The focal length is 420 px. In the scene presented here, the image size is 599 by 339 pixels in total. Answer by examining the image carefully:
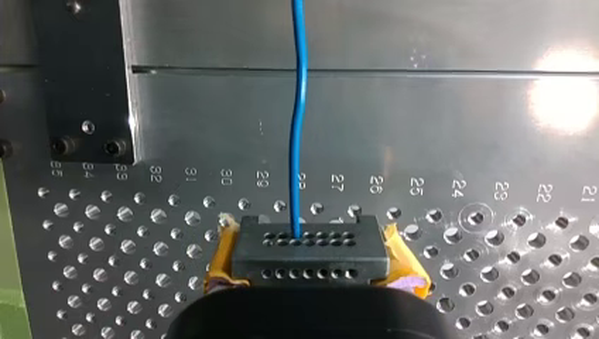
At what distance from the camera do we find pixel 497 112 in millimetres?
200

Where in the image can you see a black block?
(308, 247)

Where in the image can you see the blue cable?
[295, 141]

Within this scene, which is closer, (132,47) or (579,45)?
(579,45)

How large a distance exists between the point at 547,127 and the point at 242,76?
147 millimetres

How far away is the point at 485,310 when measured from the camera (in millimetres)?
228

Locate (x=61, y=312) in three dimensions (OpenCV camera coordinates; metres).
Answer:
(-0.151, 0.083, 0.269)

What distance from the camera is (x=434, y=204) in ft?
0.710

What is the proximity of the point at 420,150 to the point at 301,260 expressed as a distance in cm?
12.3

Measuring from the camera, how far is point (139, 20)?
21.4 centimetres

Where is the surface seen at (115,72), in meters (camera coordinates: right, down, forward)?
(-0.095, -0.056, 0.219)

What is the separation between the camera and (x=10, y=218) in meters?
0.256

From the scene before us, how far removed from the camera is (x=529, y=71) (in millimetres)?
194

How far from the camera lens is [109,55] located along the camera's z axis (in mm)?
217

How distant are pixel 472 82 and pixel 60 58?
207 mm

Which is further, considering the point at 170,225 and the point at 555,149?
the point at 170,225

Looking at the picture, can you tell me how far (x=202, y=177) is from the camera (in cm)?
23.1

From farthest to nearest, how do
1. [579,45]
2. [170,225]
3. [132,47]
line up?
[170,225] > [132,47] > [579,45]

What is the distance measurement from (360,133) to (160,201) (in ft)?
0.385
